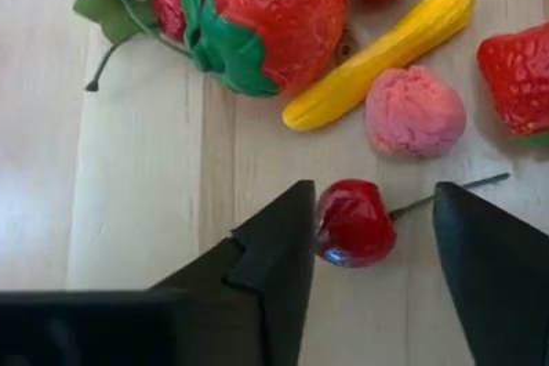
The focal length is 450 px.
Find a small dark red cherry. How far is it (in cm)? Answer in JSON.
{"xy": [355, 223], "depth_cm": 11.4}
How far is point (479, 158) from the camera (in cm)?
12.8
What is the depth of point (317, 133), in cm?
13.7
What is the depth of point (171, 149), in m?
0.14
